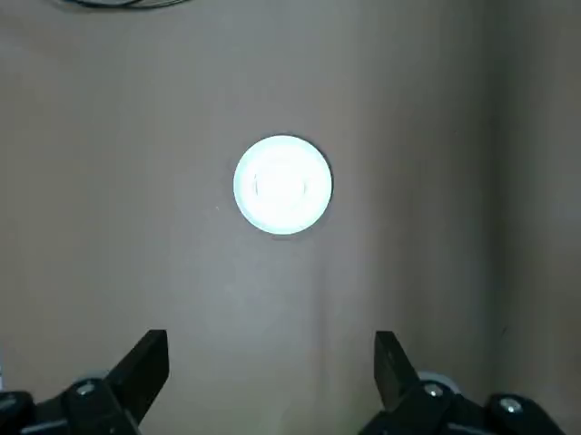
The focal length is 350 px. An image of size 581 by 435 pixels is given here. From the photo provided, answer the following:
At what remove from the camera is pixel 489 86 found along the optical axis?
64.3 centimetres

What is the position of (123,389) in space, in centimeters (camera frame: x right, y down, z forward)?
(-5.2, 5.2, 10.8)

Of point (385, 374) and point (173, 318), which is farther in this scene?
point (173, 318)

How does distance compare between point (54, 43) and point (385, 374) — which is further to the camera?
point (54, 43)

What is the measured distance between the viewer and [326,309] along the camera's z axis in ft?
2.28

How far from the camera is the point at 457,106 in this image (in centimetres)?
65.0

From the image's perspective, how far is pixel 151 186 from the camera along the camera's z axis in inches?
27.53

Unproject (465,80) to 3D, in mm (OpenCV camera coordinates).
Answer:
(320, -264, 645)

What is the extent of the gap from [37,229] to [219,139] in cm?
42.4

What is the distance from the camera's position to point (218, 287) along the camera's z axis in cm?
70.7

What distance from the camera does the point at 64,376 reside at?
2.439 ft

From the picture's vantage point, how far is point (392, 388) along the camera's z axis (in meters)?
0.12

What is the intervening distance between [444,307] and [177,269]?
53.2 cm

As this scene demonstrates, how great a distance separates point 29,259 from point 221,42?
594 mm

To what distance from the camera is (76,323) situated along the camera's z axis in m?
0.73

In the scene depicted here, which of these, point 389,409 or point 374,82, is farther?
point 374,82

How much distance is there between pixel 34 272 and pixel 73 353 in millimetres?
190

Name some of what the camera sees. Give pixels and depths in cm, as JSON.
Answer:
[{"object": "plain dish", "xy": [282, 185], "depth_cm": 68.0}]
